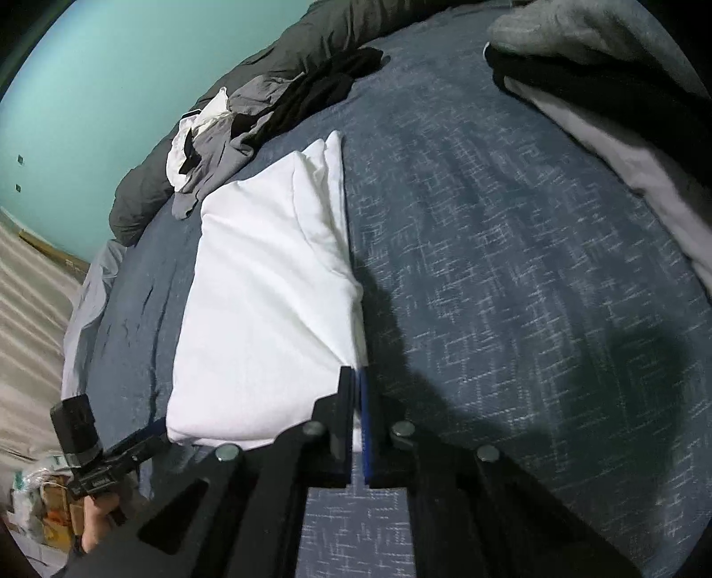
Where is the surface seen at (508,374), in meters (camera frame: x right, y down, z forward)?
(0.070, 0.032, 0.110)

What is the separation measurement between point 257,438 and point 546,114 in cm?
33.8

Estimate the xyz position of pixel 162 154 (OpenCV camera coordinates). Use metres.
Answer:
(-0.738, -0.573, 0.730)

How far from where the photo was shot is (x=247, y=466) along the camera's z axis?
0.217 feet

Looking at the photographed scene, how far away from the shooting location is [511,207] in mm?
141

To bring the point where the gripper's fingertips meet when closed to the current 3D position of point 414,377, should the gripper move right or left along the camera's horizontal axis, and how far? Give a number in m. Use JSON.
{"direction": "right", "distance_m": 0.029}

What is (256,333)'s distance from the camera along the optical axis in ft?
0.625

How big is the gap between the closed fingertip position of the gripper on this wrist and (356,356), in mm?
15

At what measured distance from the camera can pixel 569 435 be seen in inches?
3.17

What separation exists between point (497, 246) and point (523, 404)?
87mm

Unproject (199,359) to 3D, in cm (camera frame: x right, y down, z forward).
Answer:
(-14.7, 5.2, 22.3)

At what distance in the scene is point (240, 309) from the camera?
216 millimetres

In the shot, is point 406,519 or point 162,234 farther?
point 162,234

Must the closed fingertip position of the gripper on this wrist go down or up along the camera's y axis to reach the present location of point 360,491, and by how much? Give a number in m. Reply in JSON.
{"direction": "down", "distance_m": 0.064}

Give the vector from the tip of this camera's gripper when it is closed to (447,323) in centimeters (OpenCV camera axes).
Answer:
(4.7, -2.6, 1.0)

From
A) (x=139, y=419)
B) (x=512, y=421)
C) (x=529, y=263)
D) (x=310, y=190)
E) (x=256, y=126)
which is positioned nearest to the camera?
(x=512, y=421)

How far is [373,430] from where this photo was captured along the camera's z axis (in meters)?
0.082

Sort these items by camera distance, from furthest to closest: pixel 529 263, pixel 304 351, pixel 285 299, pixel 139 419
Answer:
pixel 139 419
pixel 285 299
pixel 304 351
pixel 529 263

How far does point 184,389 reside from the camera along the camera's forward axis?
216 mm

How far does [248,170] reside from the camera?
0.437m

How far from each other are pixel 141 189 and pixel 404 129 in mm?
1083

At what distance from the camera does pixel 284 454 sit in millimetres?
68

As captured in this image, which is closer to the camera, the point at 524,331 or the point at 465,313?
the point at 524,331

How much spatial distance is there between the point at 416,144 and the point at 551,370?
0.702 feet

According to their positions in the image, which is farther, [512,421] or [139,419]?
[139,419]

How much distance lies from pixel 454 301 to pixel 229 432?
0.582 feet

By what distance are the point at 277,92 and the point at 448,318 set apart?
75.4cm
